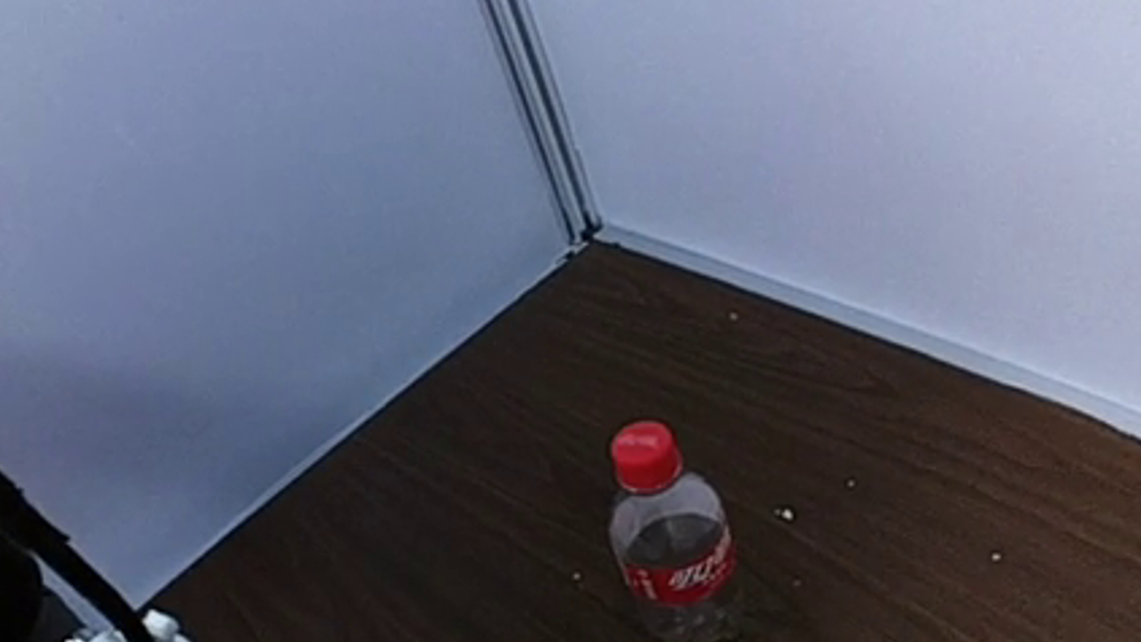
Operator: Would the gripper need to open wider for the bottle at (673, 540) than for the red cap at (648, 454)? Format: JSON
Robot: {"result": "yes"}
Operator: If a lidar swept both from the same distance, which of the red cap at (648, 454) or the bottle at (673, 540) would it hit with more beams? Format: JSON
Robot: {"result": "the bottle"}
